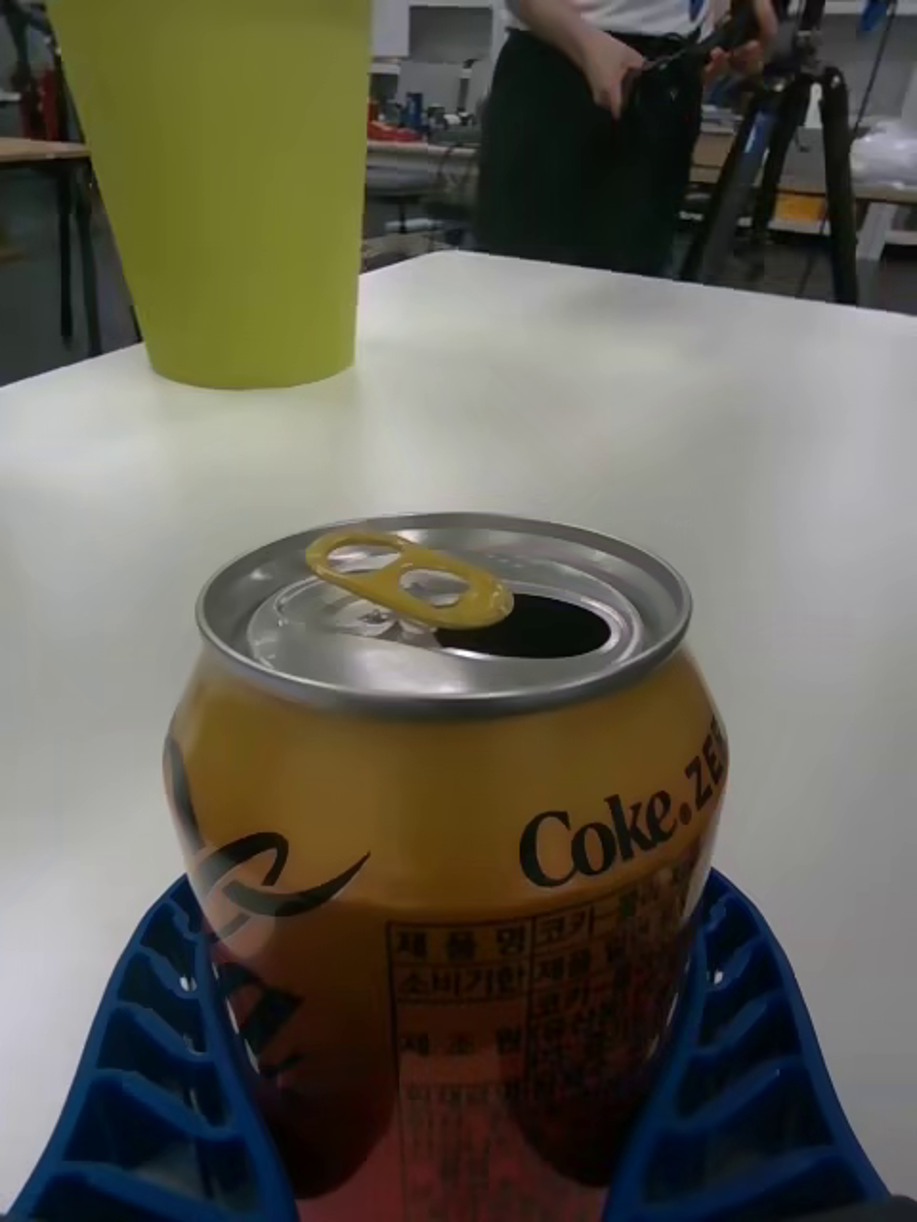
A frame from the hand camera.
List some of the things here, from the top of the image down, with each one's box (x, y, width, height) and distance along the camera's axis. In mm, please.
- yellow-green plastic cup: [50, 0, 321, 390]; 436 mm
- black tripod: [680, 0, 178, 306]; 1262 mm

